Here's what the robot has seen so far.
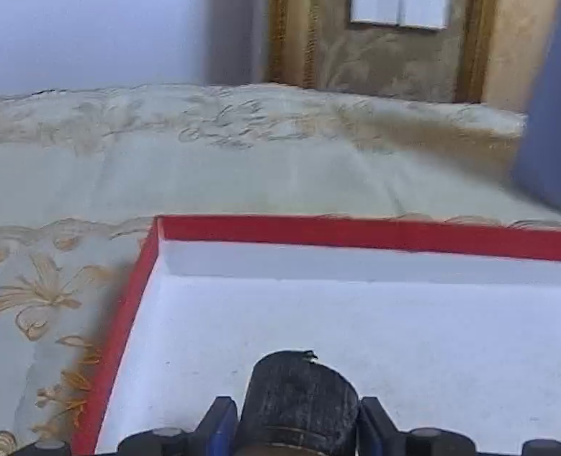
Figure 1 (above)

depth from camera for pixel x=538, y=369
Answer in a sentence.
It's about 22.6 cm away.
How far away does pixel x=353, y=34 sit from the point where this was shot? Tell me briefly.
Looks like 82.7 cm.
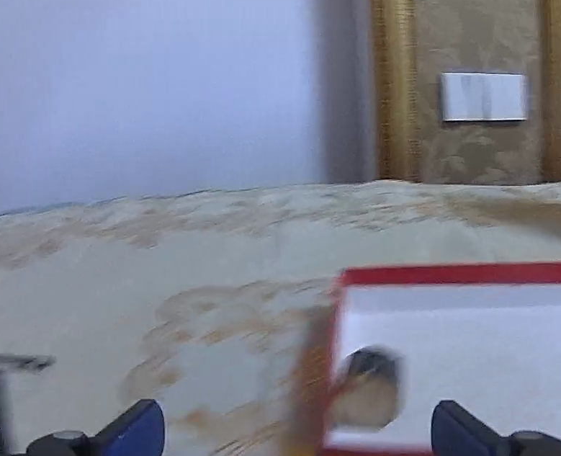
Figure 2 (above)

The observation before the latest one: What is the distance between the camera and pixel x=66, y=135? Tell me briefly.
44.5 cm.
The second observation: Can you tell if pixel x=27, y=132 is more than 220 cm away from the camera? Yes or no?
no
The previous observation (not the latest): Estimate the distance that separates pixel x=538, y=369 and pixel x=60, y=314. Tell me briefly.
Roughly 23.1 cm.
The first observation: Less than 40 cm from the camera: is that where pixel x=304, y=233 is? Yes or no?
yes
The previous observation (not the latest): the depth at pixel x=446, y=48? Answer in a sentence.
It's 88.1 cm away.
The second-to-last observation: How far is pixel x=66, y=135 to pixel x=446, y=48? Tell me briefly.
Approximately 68.7 cm.
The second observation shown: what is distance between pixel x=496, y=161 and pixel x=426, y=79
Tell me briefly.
Straight line: 21.8 cm.
